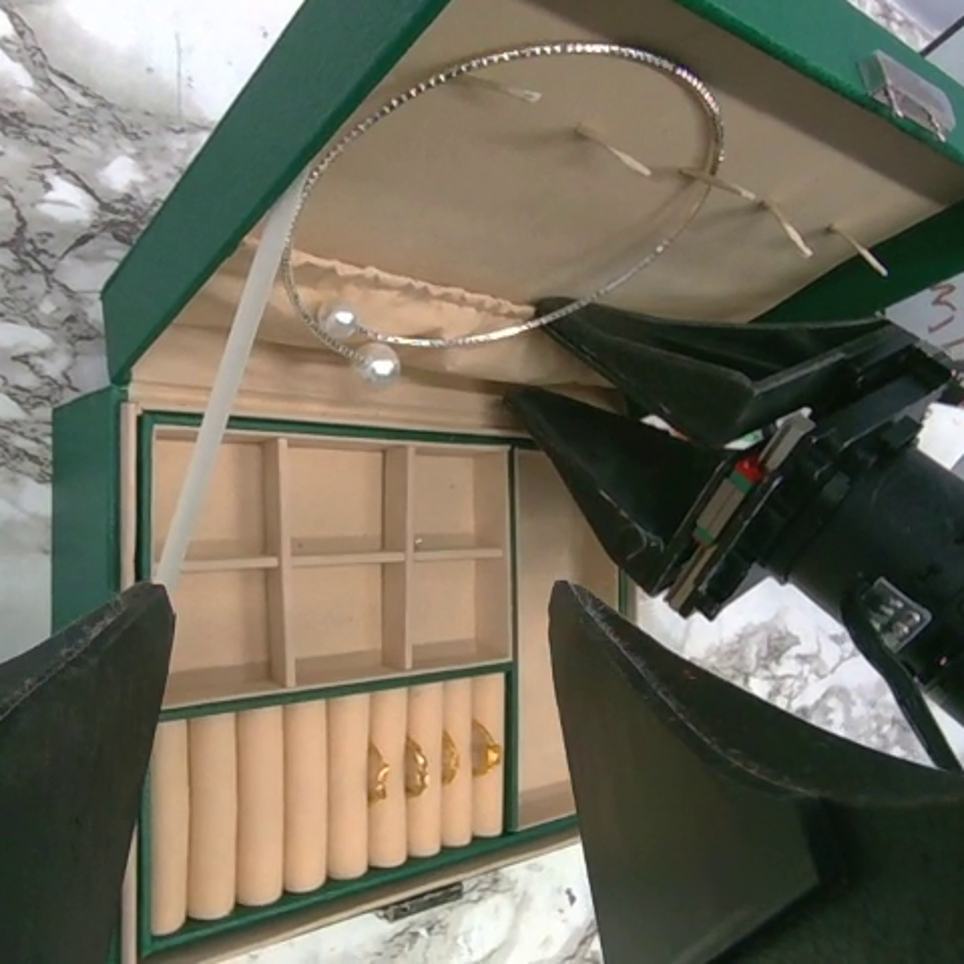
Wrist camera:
Along the camera's viewing axis, the pearl-like bead located at (376, 366) is 27 cm out.
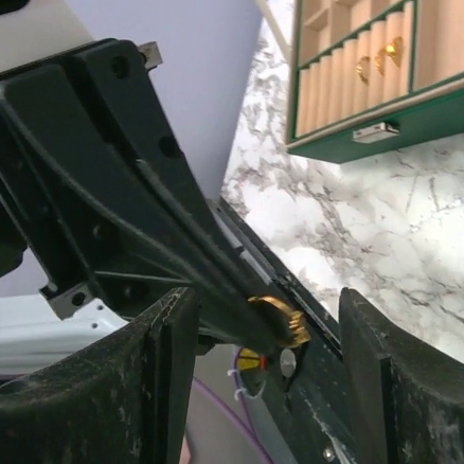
Along the camera's viewing axis, the green jewelry box located at (431, 60) is 29 cm out.
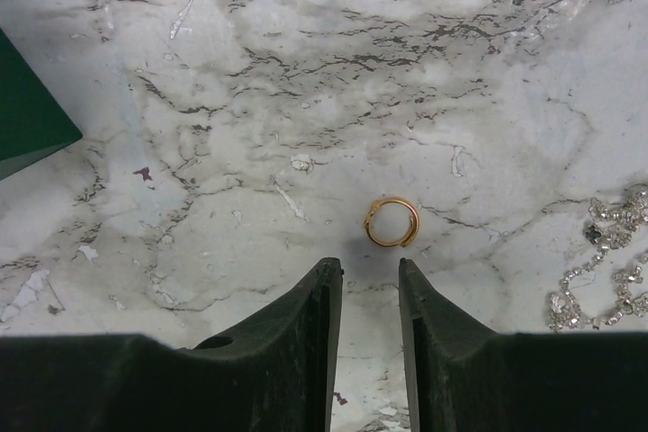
Along the camera's viewing axis, the green jewelry box located at (37, 130) is 13 cm out.
